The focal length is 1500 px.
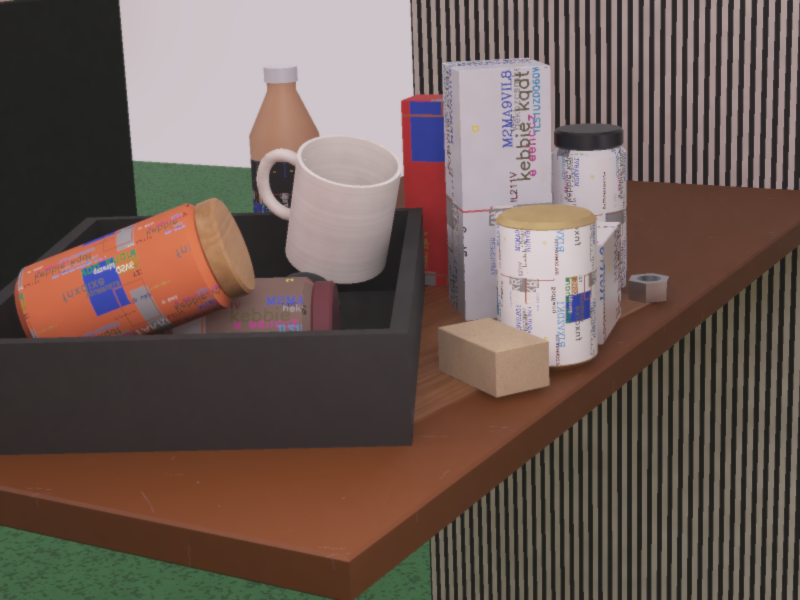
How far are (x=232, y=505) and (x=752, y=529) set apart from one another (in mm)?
1128

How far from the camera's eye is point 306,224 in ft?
3.84

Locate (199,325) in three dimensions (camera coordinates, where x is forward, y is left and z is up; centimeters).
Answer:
(102.7, 13.7, -1.7)

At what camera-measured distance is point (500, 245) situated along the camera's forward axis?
1087 millimetres

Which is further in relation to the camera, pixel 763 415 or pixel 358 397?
pixel 763 415

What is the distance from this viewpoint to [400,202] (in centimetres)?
174.2

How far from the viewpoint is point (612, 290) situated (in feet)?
3.87

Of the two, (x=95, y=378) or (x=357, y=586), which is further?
(x=95, y=378)

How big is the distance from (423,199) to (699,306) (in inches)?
10.14

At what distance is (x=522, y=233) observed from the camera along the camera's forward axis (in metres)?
1.07

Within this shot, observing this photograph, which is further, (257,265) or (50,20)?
(50,20)

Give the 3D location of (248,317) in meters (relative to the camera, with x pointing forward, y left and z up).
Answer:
(1.027, 0.104, -0.012)

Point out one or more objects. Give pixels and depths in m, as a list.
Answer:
- box [493, 357]: 1.029 m
- nut [649, 288]: 1.258 m

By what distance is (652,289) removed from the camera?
4.129 feet

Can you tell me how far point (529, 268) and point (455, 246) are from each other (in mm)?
182

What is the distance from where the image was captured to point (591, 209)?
4.120ft

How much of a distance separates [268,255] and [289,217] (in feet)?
0.44

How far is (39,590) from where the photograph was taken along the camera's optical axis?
8.510 feet
